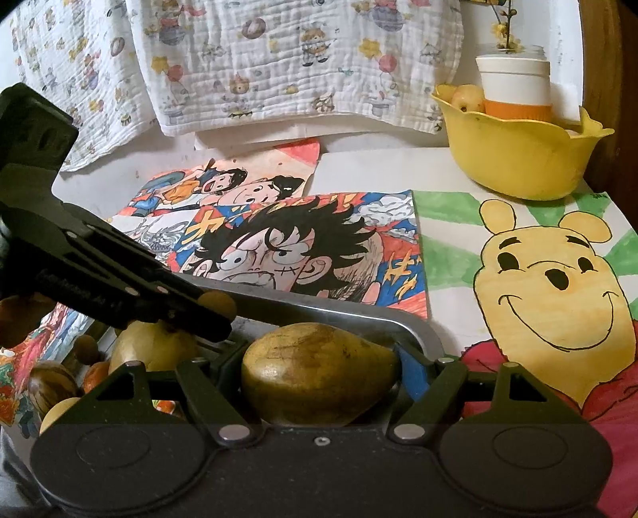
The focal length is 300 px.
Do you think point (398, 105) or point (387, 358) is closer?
point (387, 358)

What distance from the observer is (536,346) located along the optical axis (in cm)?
15.3

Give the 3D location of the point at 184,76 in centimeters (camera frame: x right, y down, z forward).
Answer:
(-20.6, -29.4, 33.3)

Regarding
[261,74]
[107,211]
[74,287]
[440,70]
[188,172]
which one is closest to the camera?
[74,287]

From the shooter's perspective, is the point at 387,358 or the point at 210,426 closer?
the point at 210,426

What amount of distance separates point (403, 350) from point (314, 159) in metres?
0.369

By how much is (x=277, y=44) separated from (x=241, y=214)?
249 mm

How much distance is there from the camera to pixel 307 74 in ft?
1.131

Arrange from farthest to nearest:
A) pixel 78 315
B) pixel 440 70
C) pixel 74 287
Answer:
pixel 440 70 > pixel 78 315 > pixel 74 287

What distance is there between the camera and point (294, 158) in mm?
441

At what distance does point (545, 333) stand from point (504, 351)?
0.128 ft

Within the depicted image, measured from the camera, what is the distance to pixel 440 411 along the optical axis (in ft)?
0.202

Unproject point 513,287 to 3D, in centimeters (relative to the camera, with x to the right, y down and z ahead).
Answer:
(14.4, 1.0, 19.1)

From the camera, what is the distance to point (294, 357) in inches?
4.15

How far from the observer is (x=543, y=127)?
0.567 ft

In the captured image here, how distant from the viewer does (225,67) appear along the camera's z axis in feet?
1.123

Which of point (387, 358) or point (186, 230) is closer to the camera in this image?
point (387, 358)

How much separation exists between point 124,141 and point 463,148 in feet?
1.882

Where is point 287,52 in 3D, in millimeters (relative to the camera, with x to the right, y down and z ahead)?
(-49, -306, 325)

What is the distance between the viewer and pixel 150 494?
1.31 inches

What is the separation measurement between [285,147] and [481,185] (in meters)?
0.306

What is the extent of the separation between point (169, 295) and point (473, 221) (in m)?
0.261

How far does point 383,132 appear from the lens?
1.336ft
